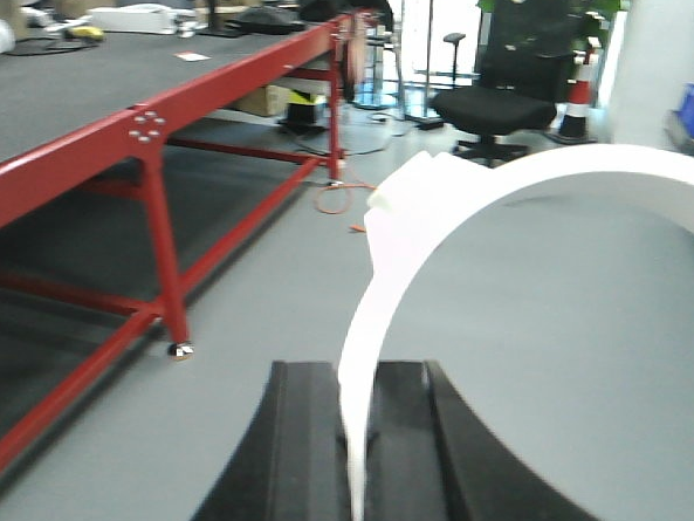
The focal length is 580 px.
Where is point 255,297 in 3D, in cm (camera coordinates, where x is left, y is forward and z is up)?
(32.4, 206.0, -13.3)

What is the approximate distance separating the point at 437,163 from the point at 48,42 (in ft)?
7.349

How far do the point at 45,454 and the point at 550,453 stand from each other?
1.277 meters

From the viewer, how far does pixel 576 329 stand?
189.9 cm

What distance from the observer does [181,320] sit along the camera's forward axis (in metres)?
1.768

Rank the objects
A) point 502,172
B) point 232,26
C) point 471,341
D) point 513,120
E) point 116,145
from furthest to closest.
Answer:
1. point 513,120
2. point 232,26
3. point 471,341
4. point 116,145
5. point 502,172

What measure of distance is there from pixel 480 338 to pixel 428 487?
72.38 inches

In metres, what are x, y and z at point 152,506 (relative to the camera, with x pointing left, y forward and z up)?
(0.447, 1.362, -0.566)

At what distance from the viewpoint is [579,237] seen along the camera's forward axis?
241.7 cm

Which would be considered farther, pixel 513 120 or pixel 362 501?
pixel 513 120

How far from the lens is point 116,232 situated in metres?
2.475

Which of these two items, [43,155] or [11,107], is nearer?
[43,155]

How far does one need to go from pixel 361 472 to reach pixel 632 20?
11.022 feet

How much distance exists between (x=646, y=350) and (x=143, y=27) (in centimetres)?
212.0

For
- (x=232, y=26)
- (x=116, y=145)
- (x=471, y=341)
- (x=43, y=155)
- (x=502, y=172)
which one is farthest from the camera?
(x=232, y=26)

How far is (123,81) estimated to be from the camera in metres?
1.611

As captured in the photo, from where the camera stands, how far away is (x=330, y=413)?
0.310 feet

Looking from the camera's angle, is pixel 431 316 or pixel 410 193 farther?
pixel 431 316

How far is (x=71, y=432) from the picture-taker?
1556mm

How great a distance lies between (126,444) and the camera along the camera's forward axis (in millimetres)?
1517

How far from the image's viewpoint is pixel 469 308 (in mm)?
1997

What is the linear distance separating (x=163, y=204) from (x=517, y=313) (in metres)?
1.199

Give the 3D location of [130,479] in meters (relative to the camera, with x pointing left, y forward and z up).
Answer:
(0.521, 1.425, -0.527)
